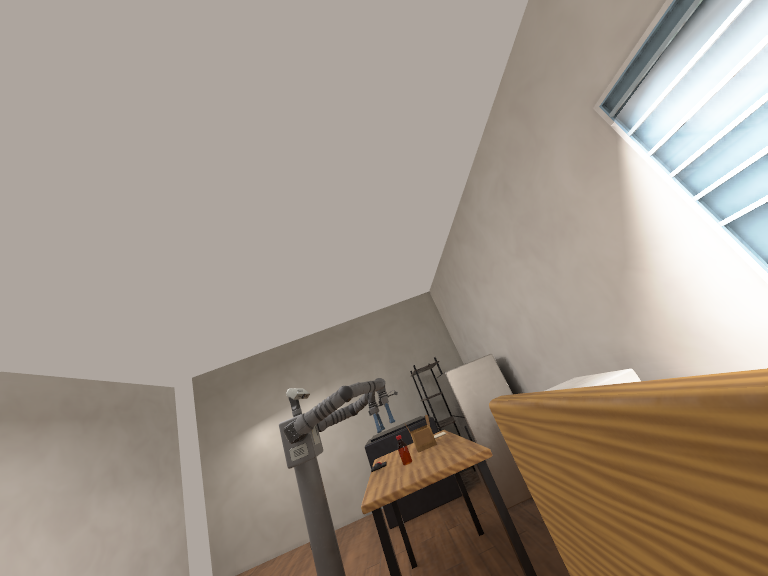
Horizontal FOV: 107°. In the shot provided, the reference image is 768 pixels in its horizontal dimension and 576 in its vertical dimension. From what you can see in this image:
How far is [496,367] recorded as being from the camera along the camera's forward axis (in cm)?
294.5

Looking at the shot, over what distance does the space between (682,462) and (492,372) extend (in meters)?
2.820

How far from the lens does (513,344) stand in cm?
275.8

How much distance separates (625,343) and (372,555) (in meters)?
2.848

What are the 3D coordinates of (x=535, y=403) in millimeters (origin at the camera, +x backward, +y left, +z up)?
(-581, -311, -237)

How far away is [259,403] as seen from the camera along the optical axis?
433.7cm

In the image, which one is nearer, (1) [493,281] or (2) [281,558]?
(1) [493,281]

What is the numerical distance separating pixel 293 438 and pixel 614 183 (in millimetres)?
2139

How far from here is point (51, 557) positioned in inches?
96.50

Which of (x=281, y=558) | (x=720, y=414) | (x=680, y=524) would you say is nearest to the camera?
(x=720, y=414)

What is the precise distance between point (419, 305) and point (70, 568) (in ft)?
15.483

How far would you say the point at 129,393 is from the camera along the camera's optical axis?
3758mm

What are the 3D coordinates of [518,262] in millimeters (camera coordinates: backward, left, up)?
(-2235, -1061, 201)

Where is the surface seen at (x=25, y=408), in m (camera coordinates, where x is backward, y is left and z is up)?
(-2.632, 3.331, -1.120)

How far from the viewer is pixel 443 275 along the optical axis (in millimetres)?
4008

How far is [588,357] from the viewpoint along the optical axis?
1860 mm

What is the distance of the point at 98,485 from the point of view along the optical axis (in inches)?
118.43

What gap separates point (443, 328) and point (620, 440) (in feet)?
14.526

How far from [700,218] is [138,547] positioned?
216.56 inches

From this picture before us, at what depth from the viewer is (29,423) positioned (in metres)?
2.622

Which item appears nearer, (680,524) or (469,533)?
(680,524)

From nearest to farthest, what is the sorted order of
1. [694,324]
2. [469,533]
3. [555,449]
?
[555,449]
[694,324]
[469,533]

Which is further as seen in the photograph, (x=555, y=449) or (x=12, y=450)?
(x=12, y=450)
